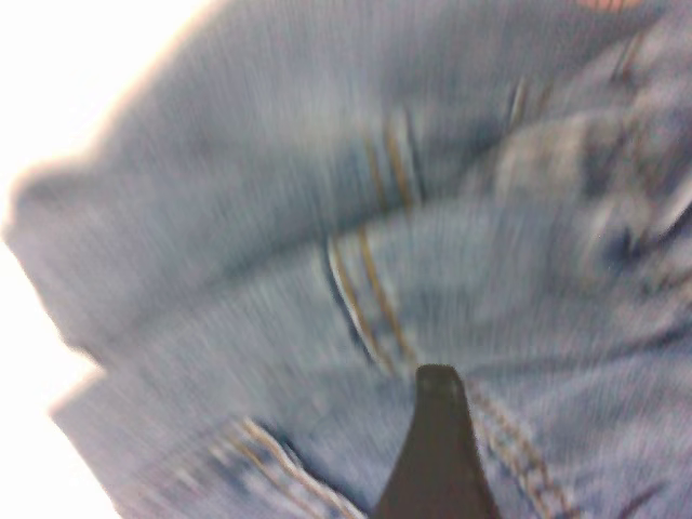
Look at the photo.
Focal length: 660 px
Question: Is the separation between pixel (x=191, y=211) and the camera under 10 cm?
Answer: No

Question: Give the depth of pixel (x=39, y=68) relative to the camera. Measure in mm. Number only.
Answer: 216

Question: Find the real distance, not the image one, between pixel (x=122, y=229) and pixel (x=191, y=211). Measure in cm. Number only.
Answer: 2.4

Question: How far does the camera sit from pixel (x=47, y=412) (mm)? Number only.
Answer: 232

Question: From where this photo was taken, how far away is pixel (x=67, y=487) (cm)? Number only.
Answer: 23.6

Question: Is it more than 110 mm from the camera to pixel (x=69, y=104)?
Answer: Yes

